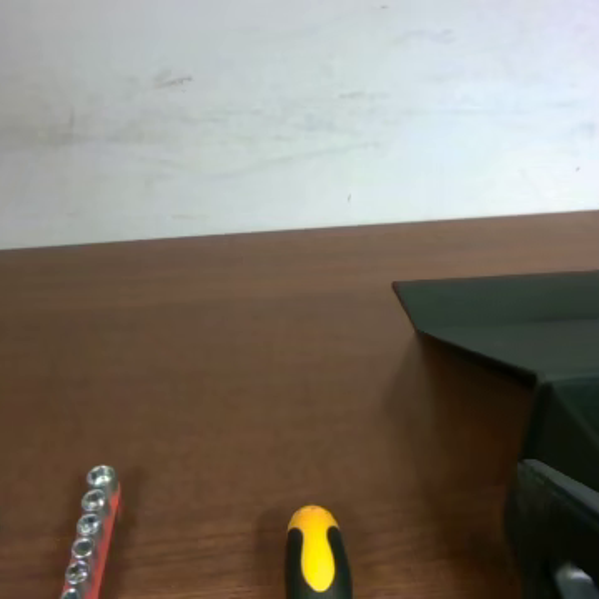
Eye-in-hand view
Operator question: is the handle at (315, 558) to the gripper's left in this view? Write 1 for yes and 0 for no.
0
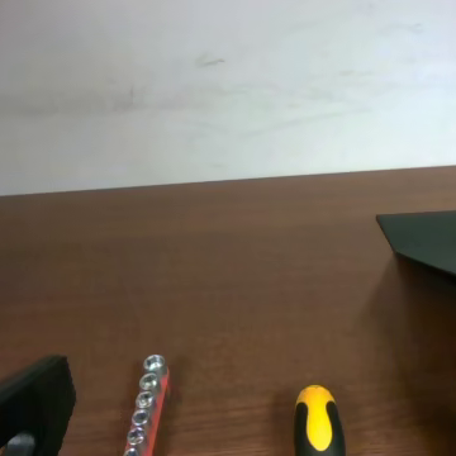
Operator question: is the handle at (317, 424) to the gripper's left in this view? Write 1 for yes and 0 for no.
0
